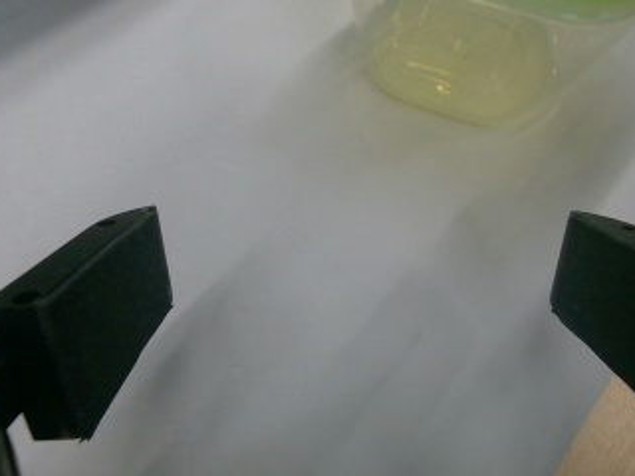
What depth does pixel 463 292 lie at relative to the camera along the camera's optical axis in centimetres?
12.0

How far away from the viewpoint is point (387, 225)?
0.419 feet

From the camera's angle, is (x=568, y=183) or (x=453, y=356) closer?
(x=453, y=356)

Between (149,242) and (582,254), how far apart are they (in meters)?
0.087

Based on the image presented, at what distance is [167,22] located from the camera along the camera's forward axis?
15.9cm

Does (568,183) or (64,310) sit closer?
(64,310)

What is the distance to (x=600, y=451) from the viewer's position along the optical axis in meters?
0.104

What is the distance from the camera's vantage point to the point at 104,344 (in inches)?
2.79

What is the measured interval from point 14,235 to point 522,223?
0.149 metres

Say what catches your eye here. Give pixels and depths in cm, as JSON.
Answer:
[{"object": "round container", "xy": [465, 60], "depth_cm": 15.5}]

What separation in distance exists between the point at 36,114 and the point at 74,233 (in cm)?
4.8

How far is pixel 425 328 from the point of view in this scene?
11.5 cm

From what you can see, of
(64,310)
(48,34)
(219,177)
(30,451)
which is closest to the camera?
(64,310)

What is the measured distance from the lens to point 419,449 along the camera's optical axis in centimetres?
10.3

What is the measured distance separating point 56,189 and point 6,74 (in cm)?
5.3

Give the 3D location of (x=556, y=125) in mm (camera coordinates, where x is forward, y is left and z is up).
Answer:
(143, -82, 38)

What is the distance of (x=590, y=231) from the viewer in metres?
0.083

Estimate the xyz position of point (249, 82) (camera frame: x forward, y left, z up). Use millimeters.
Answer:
(149, 24, 54)
